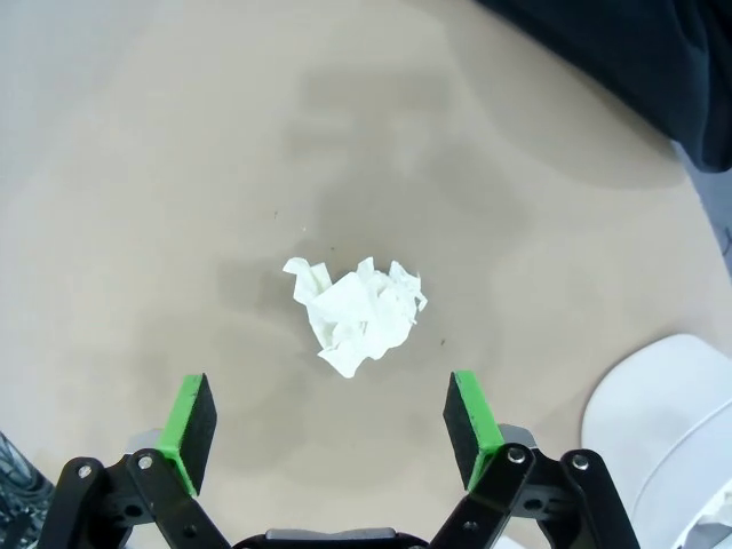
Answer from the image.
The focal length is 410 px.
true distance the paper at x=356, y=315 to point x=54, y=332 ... 23.0 cm.
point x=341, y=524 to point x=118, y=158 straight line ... 31.2 cm.
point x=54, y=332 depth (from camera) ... 24.7 cm.
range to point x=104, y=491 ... 7.6 cm.
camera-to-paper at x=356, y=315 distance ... 22.1 cm.
